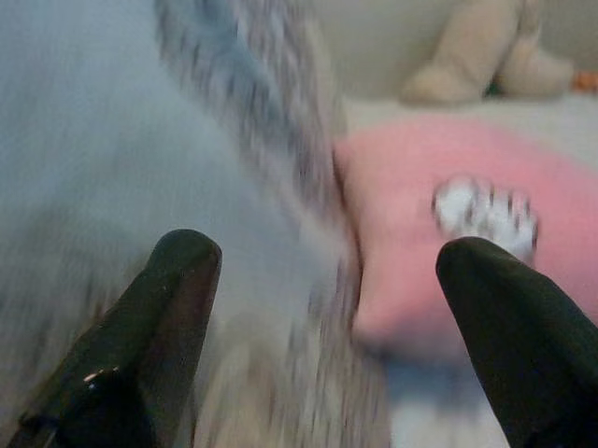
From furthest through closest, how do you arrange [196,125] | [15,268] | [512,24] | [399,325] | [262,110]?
1. [512,24]
2. [399,325]
3. [262,110]
4. [196,125]
5. [15,268]

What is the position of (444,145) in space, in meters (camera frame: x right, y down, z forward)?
(0.142, -0.080, 0.381)

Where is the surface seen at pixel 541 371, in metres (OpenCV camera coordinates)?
(0.041, 0.025, 0.064)

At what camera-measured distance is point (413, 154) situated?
37.5 centimetres

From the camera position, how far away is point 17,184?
3.12 inches

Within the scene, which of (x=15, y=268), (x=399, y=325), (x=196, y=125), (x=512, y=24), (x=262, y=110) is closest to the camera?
(x=15, y=268)

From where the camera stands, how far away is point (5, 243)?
0.248ft

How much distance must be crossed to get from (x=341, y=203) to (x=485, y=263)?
0.306m

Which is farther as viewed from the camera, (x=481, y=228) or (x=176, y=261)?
(x=481, y=228)

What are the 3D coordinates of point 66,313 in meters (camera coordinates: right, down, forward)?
(-0.052, 0.019, 0.083)

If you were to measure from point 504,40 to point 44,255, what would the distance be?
1267 mm

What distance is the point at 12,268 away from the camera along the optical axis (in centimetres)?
7.6

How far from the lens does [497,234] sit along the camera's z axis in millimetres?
281

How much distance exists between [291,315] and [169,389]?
11.1 centimetres

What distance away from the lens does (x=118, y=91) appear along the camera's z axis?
0.106 meters

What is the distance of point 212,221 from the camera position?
0.440 feet

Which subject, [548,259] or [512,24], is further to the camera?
[512,24]

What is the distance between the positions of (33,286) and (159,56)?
0.282ft

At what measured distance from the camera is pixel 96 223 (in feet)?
0.305

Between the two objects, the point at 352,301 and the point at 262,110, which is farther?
the point at 352,301

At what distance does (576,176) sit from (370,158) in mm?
189

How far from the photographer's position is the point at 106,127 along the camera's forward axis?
101 millimetres

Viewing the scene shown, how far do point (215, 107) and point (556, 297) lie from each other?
0.451 feet
